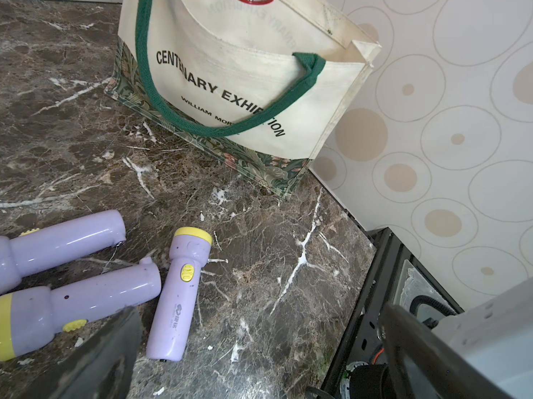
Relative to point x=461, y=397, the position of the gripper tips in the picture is higher.
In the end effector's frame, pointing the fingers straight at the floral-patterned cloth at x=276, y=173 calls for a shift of 28 mm to the right and 83 mm down.
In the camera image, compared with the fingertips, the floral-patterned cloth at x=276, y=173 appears higher.
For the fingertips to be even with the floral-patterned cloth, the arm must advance 309 mm.
